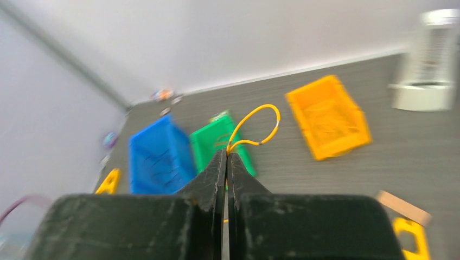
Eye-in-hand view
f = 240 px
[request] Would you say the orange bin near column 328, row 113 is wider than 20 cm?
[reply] No.
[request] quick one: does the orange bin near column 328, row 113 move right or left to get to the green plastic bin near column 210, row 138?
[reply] Left.
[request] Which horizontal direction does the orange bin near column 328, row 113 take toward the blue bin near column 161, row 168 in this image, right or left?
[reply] Left.
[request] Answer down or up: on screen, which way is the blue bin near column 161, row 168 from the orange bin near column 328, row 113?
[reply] Down.
